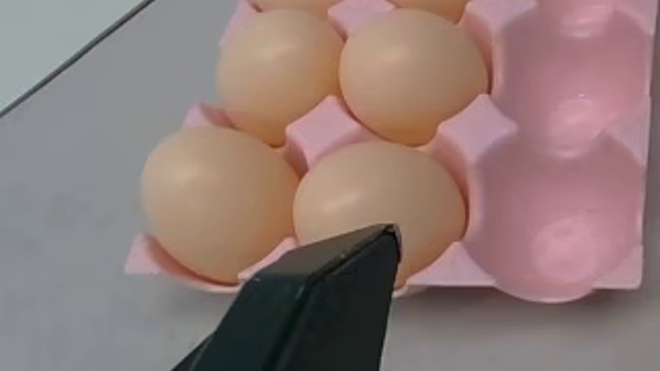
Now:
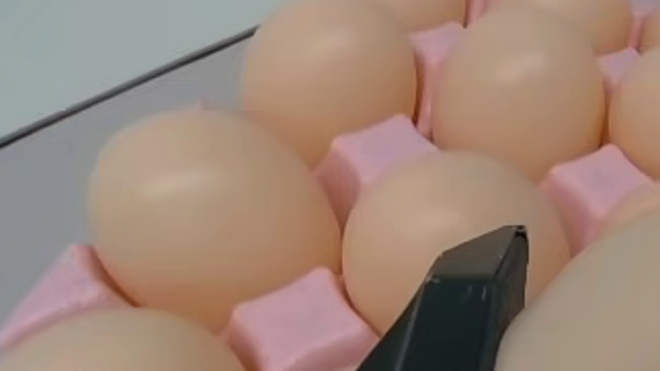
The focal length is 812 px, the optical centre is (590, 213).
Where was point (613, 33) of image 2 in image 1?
out of view
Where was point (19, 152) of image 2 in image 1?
out of view
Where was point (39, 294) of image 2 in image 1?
[232, 24]
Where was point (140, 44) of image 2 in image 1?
out of view
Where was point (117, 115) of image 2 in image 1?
out of view
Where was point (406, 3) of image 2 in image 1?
out of view
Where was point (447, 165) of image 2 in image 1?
out of view
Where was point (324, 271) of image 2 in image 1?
out of view
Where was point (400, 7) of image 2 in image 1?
out of view
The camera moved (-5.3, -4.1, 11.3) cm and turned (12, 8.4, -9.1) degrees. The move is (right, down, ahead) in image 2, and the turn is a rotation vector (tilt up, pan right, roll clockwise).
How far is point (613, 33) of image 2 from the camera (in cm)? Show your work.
In image 1: out of view, so can't triangulate
Depth ≈ 20.7 cm
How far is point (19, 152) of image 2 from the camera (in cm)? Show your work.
In image 1: out of view, so can't triangulate
Depth ≈ 20.0 cm
